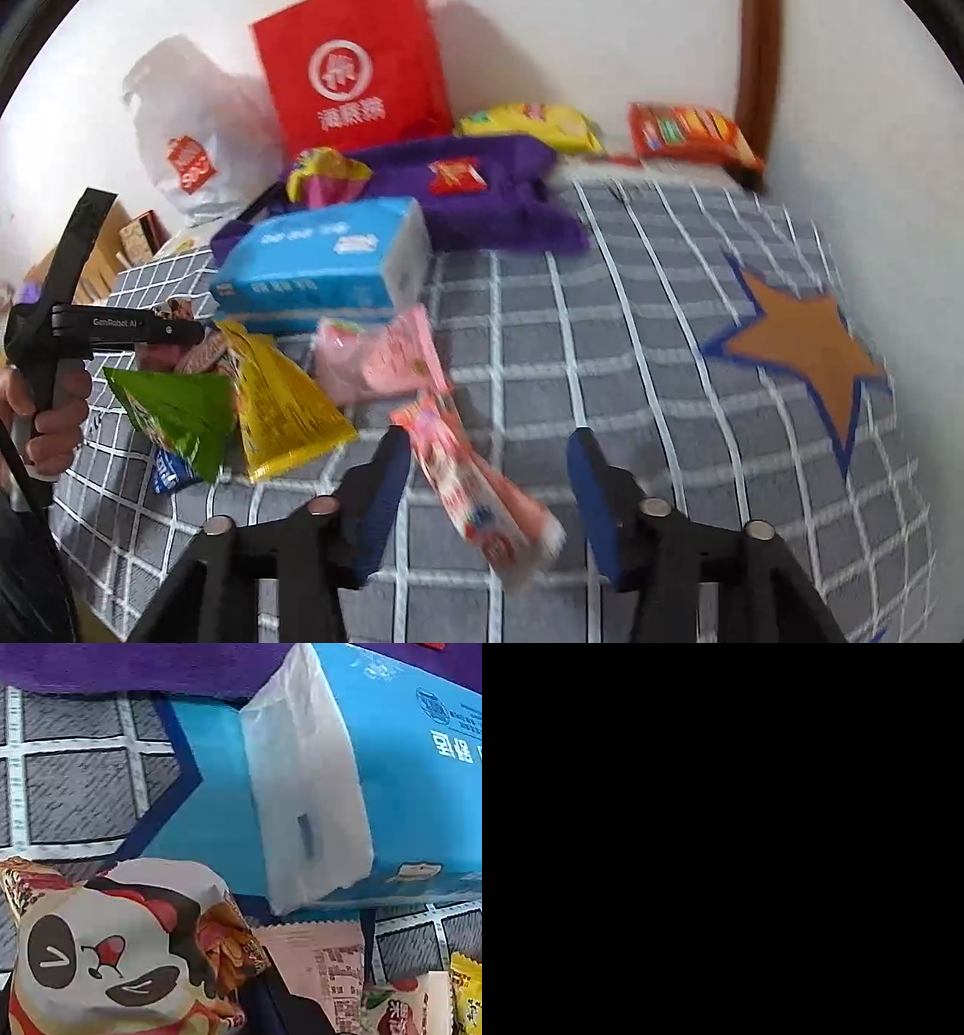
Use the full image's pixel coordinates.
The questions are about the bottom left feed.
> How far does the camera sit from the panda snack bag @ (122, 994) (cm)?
8.1 centimeters.
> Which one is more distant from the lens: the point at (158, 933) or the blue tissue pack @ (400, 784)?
The blue tissue pack @ (400, 784).
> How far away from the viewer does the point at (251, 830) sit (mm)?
171 millimeters.
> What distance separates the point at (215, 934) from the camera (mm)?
100 millimeters.
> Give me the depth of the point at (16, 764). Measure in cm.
14.1 centimeters.
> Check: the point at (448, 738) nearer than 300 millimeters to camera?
Yes.
